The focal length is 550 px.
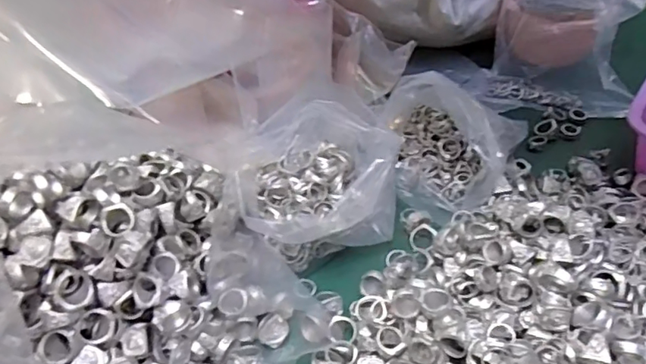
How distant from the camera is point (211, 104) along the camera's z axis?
25.02 inches

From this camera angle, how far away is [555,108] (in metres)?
0.730

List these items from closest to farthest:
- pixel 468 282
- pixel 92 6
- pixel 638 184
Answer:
pixel 468 282, pixel 638 184, pixel 92 6

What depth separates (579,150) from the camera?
666mm

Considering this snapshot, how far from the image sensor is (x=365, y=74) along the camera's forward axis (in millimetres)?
753

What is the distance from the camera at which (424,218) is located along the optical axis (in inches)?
22.23

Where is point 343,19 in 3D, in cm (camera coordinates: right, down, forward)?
(2.9, -22.5, 76.4)

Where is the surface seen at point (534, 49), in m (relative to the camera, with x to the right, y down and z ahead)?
(0.268, -0.168, 0.701)

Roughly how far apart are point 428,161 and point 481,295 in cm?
19.1

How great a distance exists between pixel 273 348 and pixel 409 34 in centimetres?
51.2

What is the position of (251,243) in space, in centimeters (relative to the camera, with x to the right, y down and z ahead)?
(-6.8, 5.8, 52.3)

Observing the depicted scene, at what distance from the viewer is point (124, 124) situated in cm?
55.6

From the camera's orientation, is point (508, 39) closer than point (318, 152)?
No

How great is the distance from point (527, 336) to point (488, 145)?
190mm

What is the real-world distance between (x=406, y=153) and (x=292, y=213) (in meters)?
0.185

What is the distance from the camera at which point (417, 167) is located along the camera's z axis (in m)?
0.614

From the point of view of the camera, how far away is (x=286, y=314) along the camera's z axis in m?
0.492

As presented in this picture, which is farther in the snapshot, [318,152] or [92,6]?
[92,6]

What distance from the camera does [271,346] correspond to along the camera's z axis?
46.0 cm

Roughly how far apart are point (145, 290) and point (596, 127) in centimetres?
56.7

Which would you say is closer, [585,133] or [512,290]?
[512,290]

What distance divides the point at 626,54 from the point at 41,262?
0.857 m

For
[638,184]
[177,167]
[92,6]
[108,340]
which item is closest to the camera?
[108,340]
